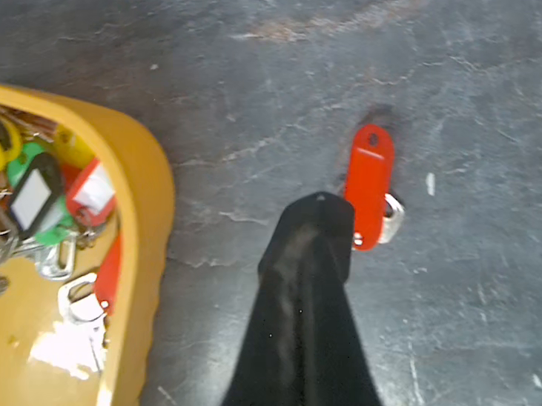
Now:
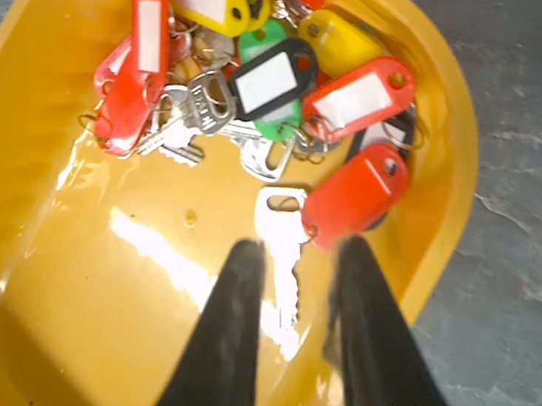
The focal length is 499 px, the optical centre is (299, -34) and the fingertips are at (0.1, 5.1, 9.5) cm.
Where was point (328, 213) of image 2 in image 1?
[108, 284]
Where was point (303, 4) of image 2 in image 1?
[43, 122]
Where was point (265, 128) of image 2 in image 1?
[45, 237]
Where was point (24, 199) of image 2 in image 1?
out of view
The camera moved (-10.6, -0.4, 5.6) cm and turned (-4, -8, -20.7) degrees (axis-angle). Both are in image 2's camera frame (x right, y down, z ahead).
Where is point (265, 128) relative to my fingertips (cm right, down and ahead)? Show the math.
In image 1: (45, 237)
Lens distortion: small
Corrected for the turn = (45, 237) rotated by (4, 8, 20.7) degrees = (67, 94)
Disparity in x = 67 − 265 = -198 px
Pixels from centre = 67 − 299 = -232 px
Depth = (focal length × move right − pixels from centre × move ahead) / disparity = (499 × (-10.6) − (-232) × 5.6) / (-198) = (-5289.4 − (-1299.2)) / (-198) = -3990.2 / (-198) = 20.2 cm
Right of the camera ≈ -1.3 cm
Down from the camera ≈ 6.1 cm
From the fingertips = (right, down, depth) − fingertips = (-1.3, 6.1, 20.2) − (0.1, 5.1, 9.5) = (-1.4, 1.0, 10.7) cm
Between the fingers? no
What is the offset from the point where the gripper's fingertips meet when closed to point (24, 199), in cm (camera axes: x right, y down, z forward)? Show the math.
In image 1: out of view, so can't triangulate
Depth by eye ≈ 23.2 cm
Right of the camera ≈ -12.8 cm
Down from the camera ≈ 10.1 cm
From the fingertips = (right, down, depth) − fingertips = (-12.8, 10.1, 23.2) − (0.1, 5.1, 9.5) = (-12.9, 5.0, 13.7) cm
Between the fingers? no
